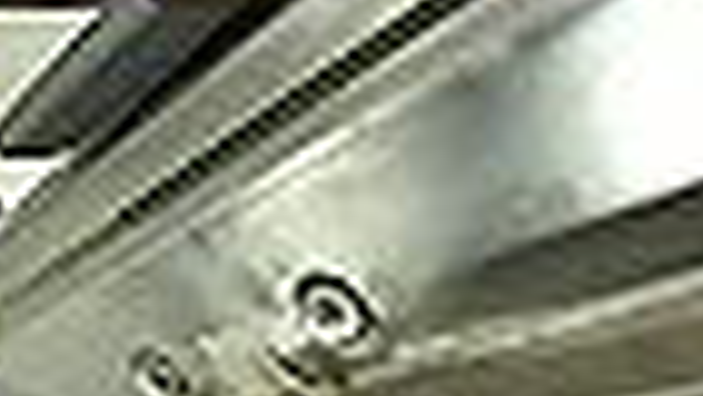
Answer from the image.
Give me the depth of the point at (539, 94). I'd say 17.3 cm.
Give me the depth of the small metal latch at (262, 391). I'd say 21.8 cm.
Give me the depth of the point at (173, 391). I'd say 24.2 cm.
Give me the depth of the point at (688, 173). I'd say 16.8 cm.
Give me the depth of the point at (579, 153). I'd say 17.6 cm.
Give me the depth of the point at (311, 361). I'd say 20.6 cm.
